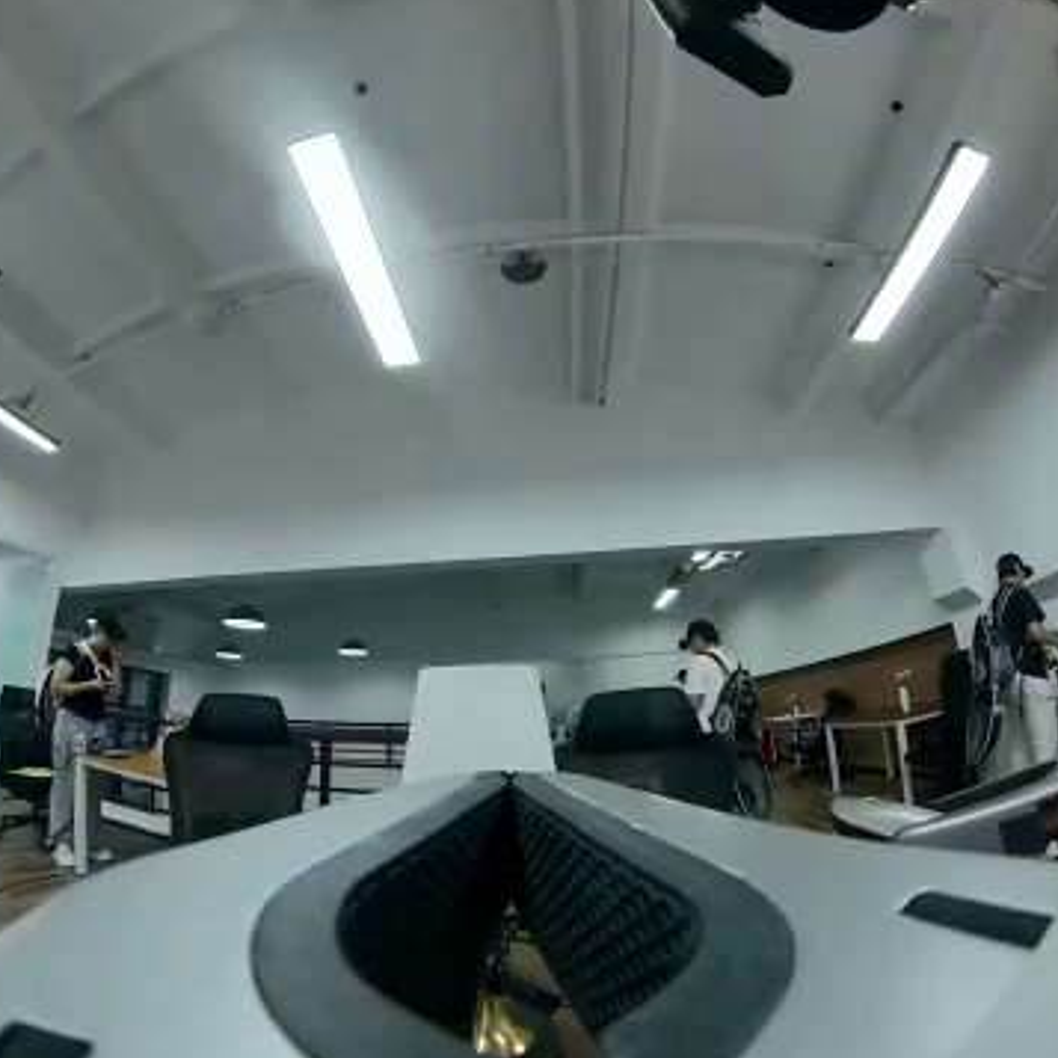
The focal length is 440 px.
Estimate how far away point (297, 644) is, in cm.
533.4
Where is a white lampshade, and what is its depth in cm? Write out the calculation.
Location: (472, 715)
Edge pixels: (411, 726), (547, 714)
Span in the image = √((547 − 411)² + (726 − 714)²) = 137 px
Physical span ≈ 12.3 cm
Depth = focal length × physical span ÷ span in the image = 440 × 12.3 ÷ 137 = 39.5 cm
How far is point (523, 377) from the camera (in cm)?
350.9
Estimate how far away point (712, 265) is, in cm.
239.8
